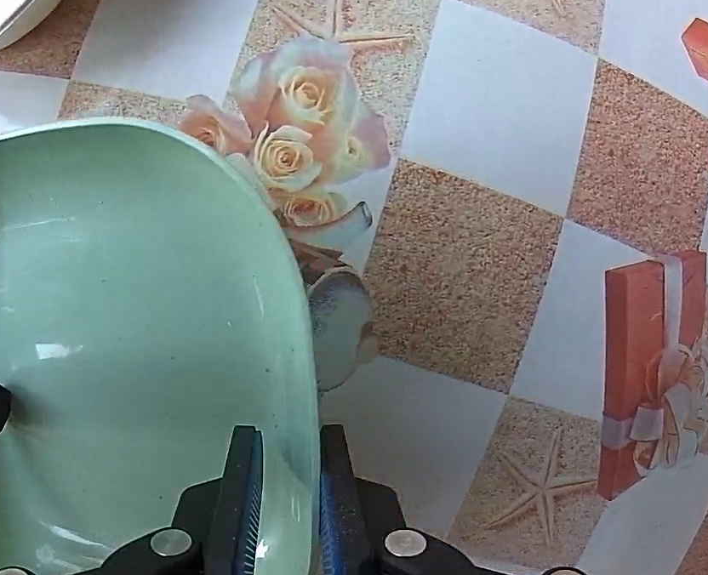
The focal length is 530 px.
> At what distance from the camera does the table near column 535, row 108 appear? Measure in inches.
Roughly 6.8 inches from the viewpoint.
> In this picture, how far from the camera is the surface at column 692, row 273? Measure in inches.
Depth: 7.1 inches.
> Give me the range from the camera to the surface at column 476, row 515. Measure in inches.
Around 7.2 inches.
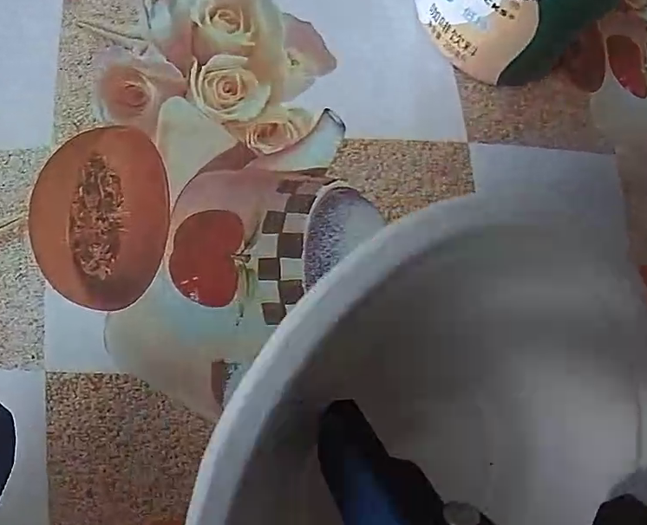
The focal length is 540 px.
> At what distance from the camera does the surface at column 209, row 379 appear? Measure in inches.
Roughly 5.4 inches from the viewpoint.
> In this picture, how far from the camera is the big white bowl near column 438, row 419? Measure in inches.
Depth: 5.7 inches.
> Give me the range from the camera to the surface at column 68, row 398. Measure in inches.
Around 5.1 inches.
